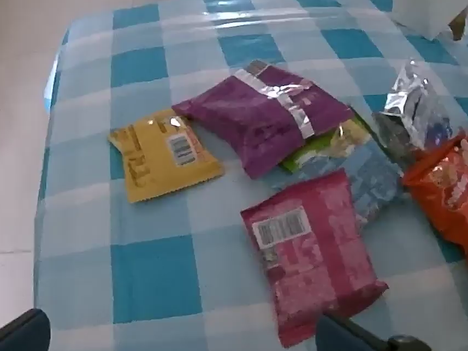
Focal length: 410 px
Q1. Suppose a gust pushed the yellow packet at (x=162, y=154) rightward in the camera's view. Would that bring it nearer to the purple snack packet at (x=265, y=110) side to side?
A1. Yes.

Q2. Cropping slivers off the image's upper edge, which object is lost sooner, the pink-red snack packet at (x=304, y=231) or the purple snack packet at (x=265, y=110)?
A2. The purple snack packet.

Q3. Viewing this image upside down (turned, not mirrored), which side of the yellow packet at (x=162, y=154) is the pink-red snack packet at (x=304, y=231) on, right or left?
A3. Left.

